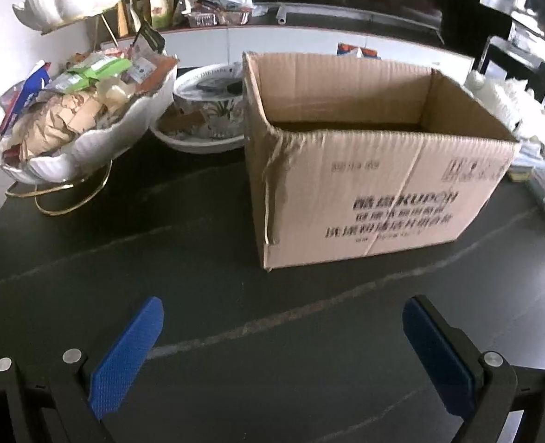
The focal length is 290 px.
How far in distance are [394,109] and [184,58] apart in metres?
1.221

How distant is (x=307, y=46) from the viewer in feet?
3.721

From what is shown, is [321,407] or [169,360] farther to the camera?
[169,360]

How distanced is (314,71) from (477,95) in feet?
1.271

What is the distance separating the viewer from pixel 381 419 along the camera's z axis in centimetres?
17.8

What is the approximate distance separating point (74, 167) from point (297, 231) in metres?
0.230

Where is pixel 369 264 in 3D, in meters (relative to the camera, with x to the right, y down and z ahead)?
(0.097, 0.043, 0.274)

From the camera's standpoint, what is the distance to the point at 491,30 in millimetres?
905

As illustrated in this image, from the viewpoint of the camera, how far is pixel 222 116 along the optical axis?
358 mm

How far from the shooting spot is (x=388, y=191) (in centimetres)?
19.7

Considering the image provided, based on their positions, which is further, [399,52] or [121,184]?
[399,52]

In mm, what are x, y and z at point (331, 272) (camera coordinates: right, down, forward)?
(56, 50, 268)

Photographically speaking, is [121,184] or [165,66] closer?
[165,66]

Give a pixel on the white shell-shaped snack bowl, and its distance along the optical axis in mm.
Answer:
[95, 136], 222 mm

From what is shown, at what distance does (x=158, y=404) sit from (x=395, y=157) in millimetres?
256

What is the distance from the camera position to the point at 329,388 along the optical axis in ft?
0.650

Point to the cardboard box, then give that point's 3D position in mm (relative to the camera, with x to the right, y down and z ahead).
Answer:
(374,188), at (72, -23, 192)

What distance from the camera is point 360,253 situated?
269 millimetres

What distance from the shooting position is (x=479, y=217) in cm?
31.6
